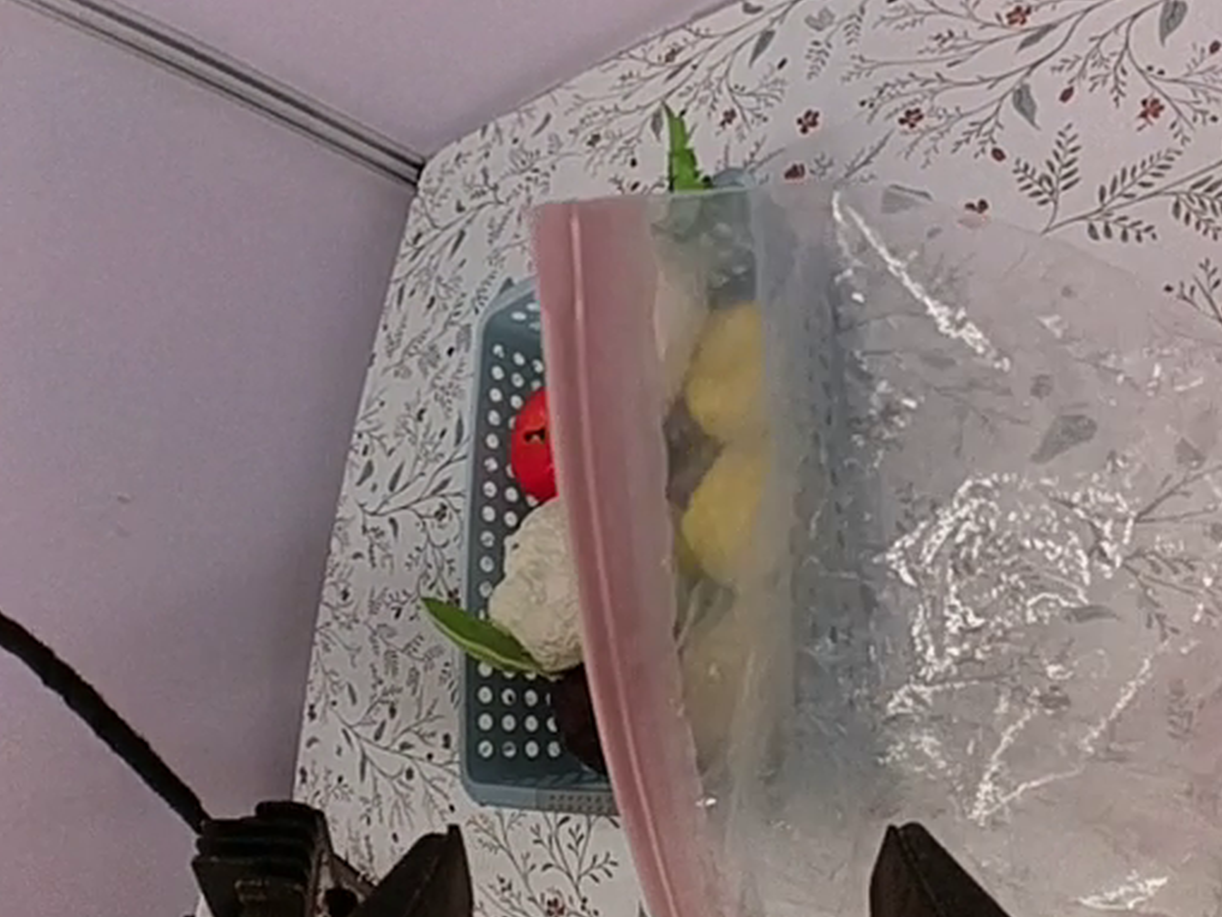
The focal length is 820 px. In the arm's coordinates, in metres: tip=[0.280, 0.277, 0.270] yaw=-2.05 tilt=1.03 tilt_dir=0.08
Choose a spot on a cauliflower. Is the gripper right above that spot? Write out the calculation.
Cauliflower: at (536, 603)
Where the gripper would land: (1109, 751)
Error right in the image ≈ -0.225 m
Error up in the image ≈ 0.086 m
Image right, in the arm's axes = (cos(yaw), sin(yaw)) = (cos(-2.05), sin(-2.05)) = (-0.461, -0.887)
Image up, in the arm's axes = (-sin(yaw), cos(yaw)) = (0.887, -0.461)
Move = error right × image right + error up × image up = -0.225 × (-0.461, -0.887) + 0.086 × (0.887, -0.461) = (0.180, 0.160) m
Goal = tip + move = (0.280, 0.277) + (0.180, 0.160) = (0.460, 0.437) m
Length of the move = √(0.180² + 0.160²) = 0.241 m
Lined up (within 0.02 m)? 0.241 ≥ 0.02, so no
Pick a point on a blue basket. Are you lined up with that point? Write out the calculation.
Blue basket: at (519, 766)
Where the gripper would land: (1109, 751)
Error right in the image ≈ -0.291 m
Error up in the image ≈ 0.009 m
Image right, in the arm's axes = (cos(yaw), sin(yaw)) = (cos(-2.05), sin(-2.05)) = (-0.461, -0.887)
Image up, in the arm's axes = (-sin(yaw), cos(yaw)) = (0.887, -0.461)
Move = error right × image right + error up × image up = -0.291 × (-0.461, -0.887) + 0.009 × (0.887, -0.461) = (0.142, 0.254) m
Goal = tip + move = (0.280, 0.277) + (0.142, 0.254) = (0.422, 0.531) m
Length of the move = √(0.142² + 0.254²) = 0.291 m
Lined up (within 0.02 m)? 0.291 ≥ 0.02, so no
